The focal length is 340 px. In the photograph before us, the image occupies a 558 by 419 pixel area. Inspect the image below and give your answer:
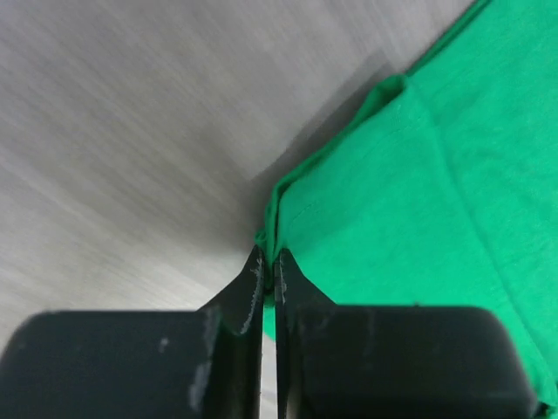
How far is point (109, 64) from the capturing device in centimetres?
10.2

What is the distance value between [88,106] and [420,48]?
0.391 ft

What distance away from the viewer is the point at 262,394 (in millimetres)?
69

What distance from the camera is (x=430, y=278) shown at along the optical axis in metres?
0.190

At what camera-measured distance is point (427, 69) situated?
0.132 m

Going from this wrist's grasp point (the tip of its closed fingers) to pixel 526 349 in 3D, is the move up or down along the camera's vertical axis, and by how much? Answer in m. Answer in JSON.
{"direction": "down", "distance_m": 0.089}

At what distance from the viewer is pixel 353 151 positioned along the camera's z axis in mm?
139

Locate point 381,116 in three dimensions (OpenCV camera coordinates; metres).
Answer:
(0.040, -0.037, 0.134)

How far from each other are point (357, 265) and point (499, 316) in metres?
0.132

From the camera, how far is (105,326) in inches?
1.28

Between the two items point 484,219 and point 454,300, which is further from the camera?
point 454,300

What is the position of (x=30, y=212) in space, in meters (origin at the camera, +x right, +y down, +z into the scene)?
(-0.085, 0.000, 0.115)

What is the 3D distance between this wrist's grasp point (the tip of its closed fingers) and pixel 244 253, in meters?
0.012

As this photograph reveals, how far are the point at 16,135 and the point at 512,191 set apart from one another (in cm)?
21.8

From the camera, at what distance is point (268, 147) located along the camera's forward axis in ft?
0.427

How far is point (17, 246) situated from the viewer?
12.0 cm

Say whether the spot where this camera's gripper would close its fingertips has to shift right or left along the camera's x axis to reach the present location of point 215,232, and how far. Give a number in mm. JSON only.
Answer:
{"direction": "left", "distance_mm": 23}

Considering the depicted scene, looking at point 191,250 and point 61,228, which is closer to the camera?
point 61,228

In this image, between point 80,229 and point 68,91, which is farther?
point 80,229

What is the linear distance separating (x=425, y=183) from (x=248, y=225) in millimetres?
83

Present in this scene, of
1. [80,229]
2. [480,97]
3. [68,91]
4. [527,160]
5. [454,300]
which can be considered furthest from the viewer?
[454,300]

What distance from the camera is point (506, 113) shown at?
0.505ft

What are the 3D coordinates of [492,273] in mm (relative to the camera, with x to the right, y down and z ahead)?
(128, 38, 205)

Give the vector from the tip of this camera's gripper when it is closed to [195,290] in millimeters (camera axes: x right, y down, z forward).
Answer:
(-34, 17, 3)

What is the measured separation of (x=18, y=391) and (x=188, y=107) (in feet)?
0.327

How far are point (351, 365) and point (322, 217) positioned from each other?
12.2cm

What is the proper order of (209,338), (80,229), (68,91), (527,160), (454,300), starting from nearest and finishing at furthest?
(209,338)
(68,91)
(80,229)
(527,160)
(454,300)
